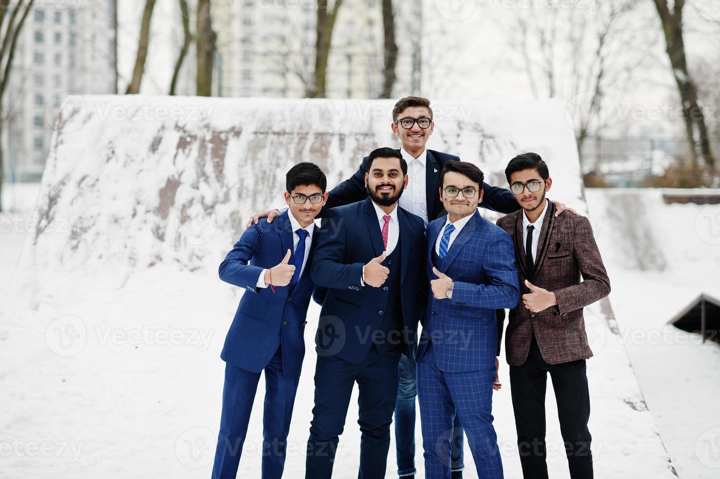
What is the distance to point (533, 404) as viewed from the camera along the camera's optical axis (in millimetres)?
2912

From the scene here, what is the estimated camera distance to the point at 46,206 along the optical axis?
6.33 m

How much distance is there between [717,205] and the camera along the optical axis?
1109 cm

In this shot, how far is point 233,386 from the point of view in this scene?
2.96 m

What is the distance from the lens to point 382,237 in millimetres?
2939

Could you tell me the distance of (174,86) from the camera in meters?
13.2

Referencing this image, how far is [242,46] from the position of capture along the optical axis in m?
52.8

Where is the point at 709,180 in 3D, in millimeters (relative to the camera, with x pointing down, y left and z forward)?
(-1419, -8360, 12898)

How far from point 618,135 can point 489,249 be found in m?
24.5

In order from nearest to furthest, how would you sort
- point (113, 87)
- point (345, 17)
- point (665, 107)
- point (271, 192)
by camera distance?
1. point (271, 192)
2. point (665, 107)
3. point (113, 87)
4. point (345, 17)

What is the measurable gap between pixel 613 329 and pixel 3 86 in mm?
17707

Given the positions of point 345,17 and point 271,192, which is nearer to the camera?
point 271,192

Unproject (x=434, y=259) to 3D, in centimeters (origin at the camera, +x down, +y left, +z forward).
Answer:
(11, -41, 296)

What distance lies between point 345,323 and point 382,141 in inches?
165

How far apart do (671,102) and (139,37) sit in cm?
1806

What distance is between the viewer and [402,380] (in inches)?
132

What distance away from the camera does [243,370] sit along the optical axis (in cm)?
295

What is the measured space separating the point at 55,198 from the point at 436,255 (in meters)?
5.29

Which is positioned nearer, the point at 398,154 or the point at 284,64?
the point at 398,154

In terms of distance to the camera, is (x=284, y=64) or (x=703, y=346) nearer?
(x=703, y=346)

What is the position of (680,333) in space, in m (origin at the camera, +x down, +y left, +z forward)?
(1.24, -4.25, 7.17)

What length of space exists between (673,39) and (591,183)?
3940 mm

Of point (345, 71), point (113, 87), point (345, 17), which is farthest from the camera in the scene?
point (345, 17)
